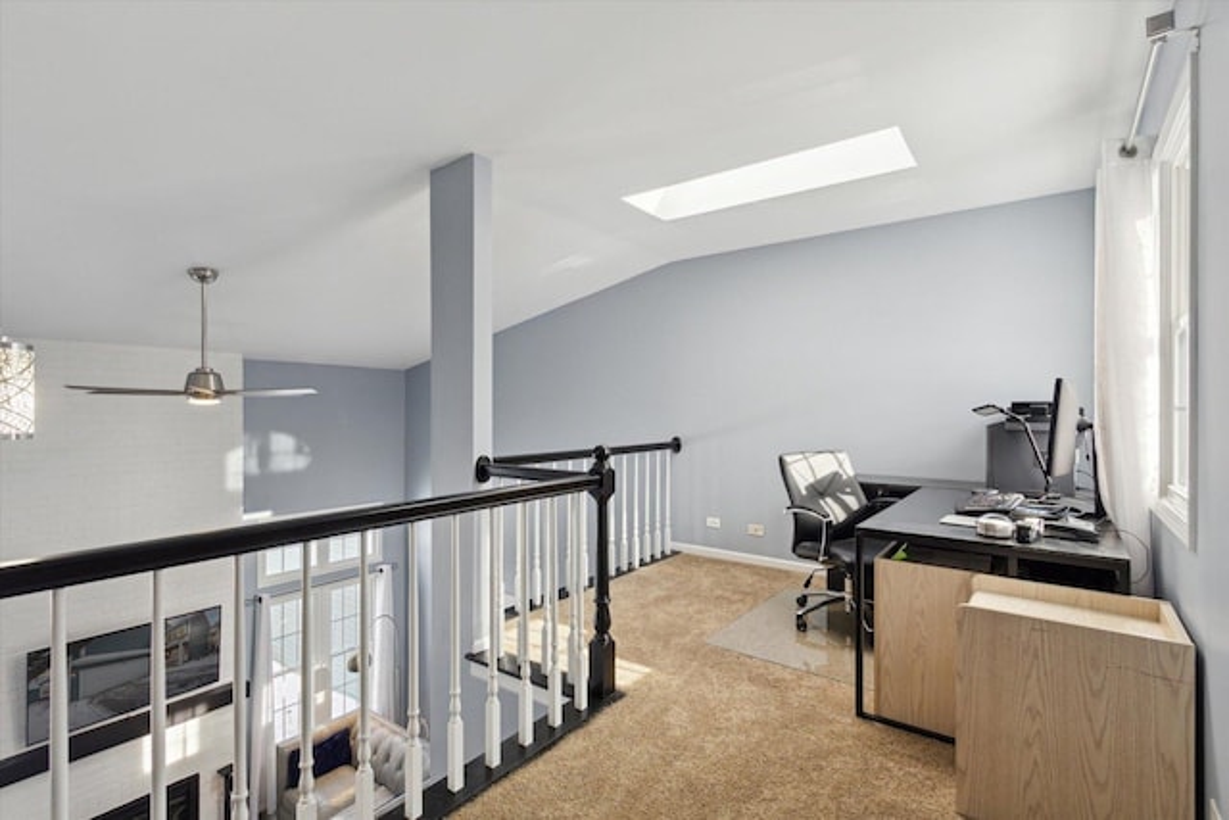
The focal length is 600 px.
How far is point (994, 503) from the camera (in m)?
2.656
